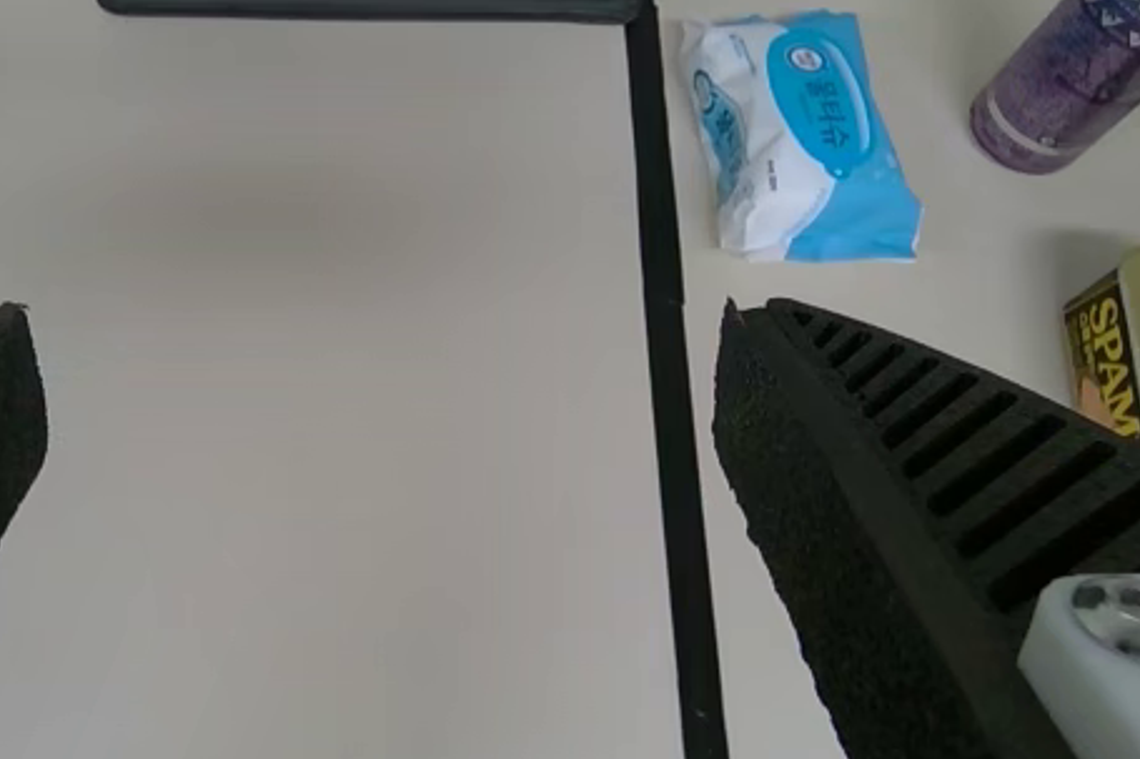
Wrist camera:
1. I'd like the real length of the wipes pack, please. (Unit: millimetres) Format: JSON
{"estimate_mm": 116}
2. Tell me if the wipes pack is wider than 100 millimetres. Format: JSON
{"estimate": false}
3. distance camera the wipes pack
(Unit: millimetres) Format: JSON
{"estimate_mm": 440}
